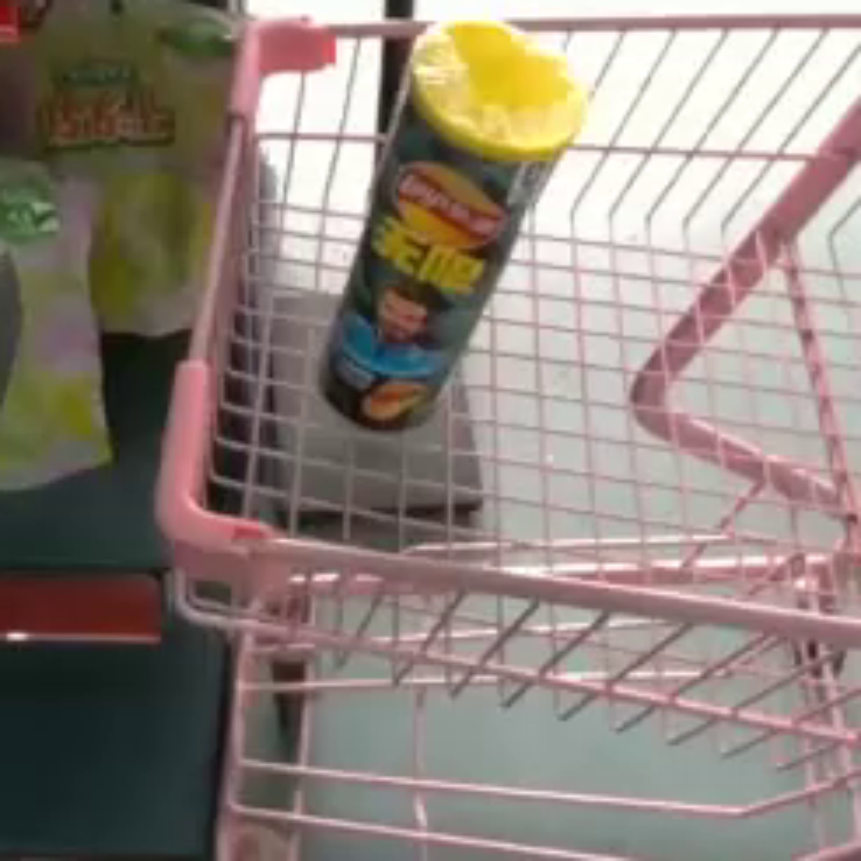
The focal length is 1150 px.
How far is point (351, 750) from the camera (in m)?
1.069
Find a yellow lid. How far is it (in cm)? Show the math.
Location: (491, 82)
Edges: (414, 91), (582, 91)
Size in pixels = 582 - 414 = 168 px
Physical size ≈ 6.5 cm
Depth = focal length × physical size / size in pixels = 1150 × 6.5 / 168 = 44.5 cm
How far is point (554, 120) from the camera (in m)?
0.430
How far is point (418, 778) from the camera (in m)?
1.053
